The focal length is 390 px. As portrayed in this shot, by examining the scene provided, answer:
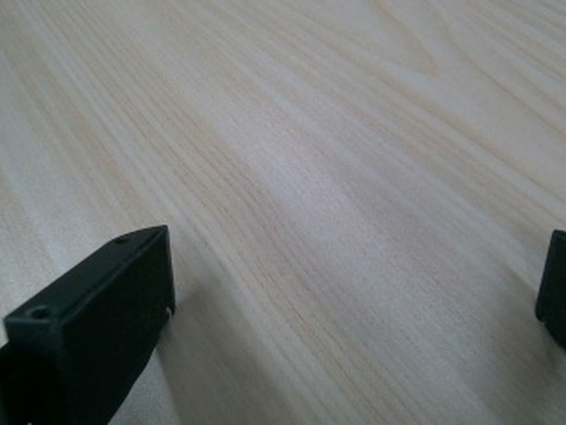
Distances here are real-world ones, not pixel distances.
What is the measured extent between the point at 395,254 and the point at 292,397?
45mm

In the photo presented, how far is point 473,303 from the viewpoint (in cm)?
9.6

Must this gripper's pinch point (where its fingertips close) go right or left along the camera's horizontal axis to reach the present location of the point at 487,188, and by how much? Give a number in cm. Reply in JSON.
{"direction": "right", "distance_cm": 4.2}

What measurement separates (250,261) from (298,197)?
0.023 meters

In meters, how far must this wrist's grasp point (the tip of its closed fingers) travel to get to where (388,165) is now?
0.027

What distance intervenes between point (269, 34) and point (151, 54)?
45 mm

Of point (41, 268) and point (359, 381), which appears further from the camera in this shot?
point (41, 268)

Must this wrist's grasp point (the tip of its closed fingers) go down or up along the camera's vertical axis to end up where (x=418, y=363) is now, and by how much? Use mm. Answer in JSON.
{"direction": "down", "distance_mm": 28}

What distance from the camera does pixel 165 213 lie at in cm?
11.6

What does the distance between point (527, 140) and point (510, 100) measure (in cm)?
1.7

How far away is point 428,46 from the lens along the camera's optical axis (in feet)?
0.450

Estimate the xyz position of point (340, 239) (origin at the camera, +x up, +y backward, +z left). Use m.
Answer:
(-0.008, -0.107, -0.016)

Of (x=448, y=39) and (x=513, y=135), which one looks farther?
(x=448, y=39)

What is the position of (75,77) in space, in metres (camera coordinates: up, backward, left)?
(0.049, -0.144, 0.074)

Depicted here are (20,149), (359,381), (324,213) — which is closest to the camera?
(359,381)

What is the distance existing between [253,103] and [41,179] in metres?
0.071

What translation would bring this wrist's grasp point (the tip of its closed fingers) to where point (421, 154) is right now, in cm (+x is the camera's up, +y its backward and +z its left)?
(2.7, -0.6, -2.5)

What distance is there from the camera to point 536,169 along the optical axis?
11.1cm

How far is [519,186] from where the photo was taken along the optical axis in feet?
0.357

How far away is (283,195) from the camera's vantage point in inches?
4.52

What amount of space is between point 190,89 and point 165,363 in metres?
0.090

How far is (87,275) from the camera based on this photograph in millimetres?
68

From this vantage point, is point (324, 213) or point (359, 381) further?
point (324, 213)

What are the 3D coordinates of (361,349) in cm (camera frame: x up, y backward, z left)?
(-3.4, -9.3, -2.0)

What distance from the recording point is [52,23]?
0.521 ft

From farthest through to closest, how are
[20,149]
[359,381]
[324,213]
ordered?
[20,149] → [324,213] → [359,381]

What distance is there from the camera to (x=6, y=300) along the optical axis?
0.108m
